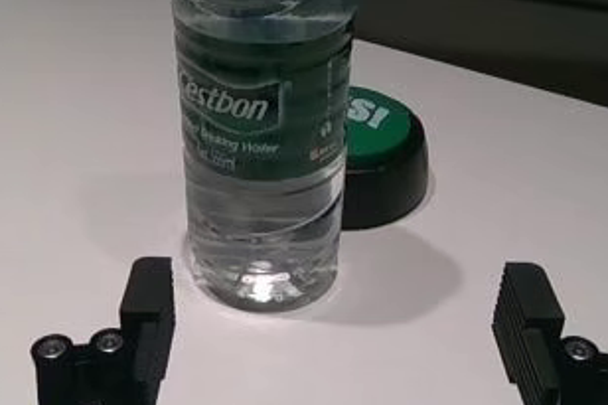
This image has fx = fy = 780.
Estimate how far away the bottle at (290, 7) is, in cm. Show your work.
Real span ~ 5.8 cm
Endpoints: (172, 7), (354, 7)
Span in pixels = 354 - 172 = 182 px
Distance = focal length * real span / span in pixels = 780 * 5.8 / 182 = 24.9 cm
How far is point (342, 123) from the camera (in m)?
0.281
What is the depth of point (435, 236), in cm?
35.9
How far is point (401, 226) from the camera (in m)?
0.364
